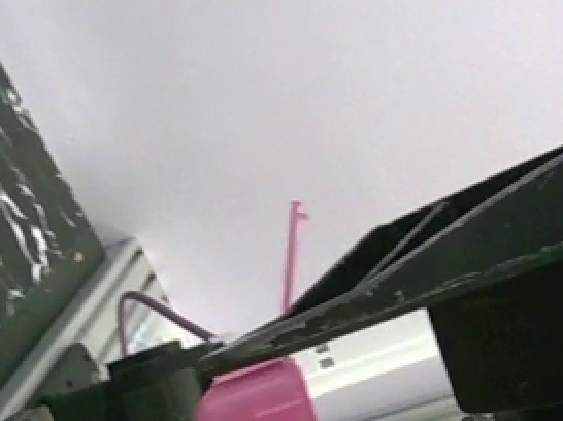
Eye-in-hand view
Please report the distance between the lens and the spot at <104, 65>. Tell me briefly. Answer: Roughly 782 mm from the viewpoint.
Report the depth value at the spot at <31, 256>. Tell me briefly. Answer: Close to 645 mm.
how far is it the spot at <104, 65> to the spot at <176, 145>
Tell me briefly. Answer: Somewhere around 101 mm.
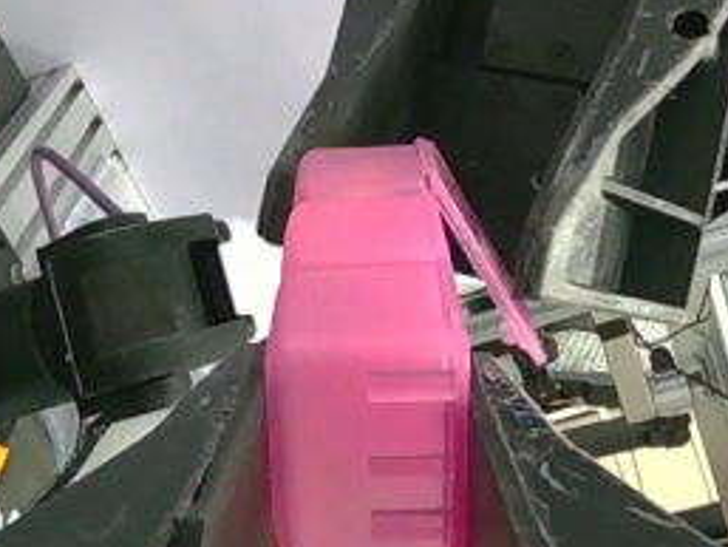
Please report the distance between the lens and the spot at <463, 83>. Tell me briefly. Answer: Roughly 259 mm from the viewpoint.
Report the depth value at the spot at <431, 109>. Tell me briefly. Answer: Close to 261 mm.
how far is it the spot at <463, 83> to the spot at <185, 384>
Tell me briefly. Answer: Somewhere around 287 mm.
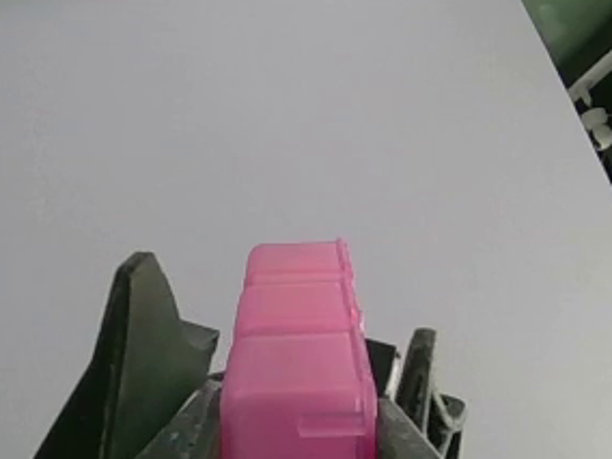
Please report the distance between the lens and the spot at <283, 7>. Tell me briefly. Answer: Roughly 975 mm from the viewpoint.
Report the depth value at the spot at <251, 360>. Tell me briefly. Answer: Close to 130 mm.
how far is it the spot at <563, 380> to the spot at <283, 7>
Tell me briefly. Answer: Somewhere around 519 mm.
